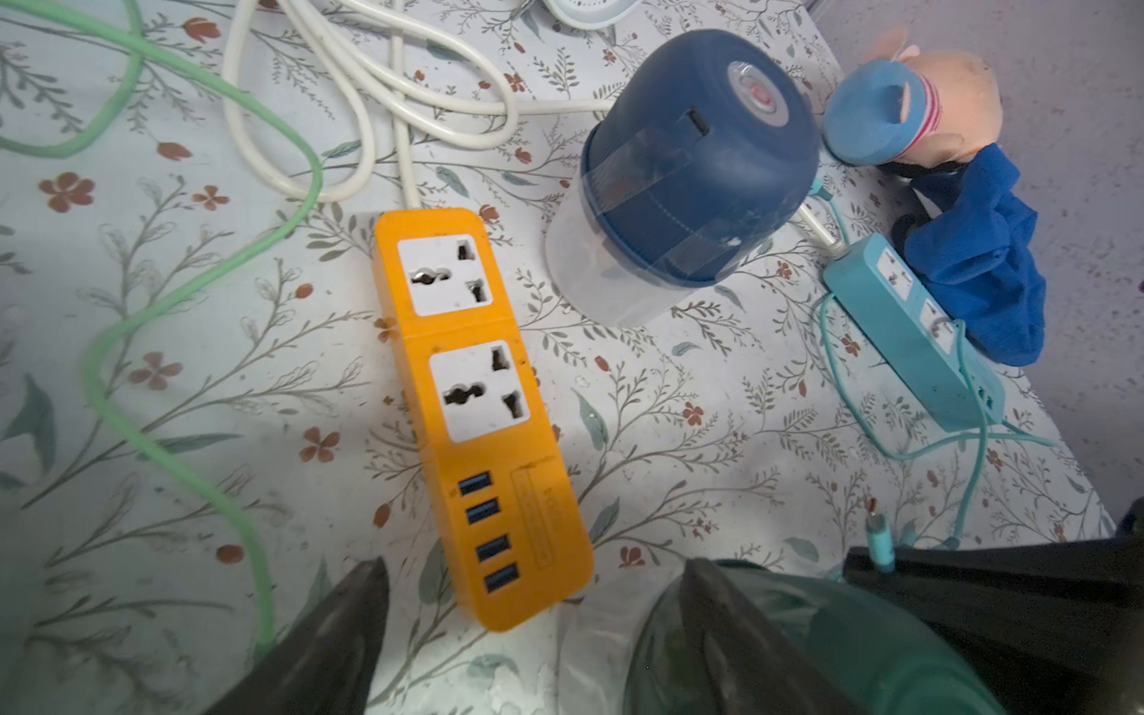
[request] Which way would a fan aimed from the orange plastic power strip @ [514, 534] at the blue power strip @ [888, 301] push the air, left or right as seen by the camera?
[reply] Right.
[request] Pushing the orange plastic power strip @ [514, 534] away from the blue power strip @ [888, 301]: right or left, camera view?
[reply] Left.
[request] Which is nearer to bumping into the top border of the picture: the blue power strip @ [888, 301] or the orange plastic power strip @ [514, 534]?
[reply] The blue power strip.
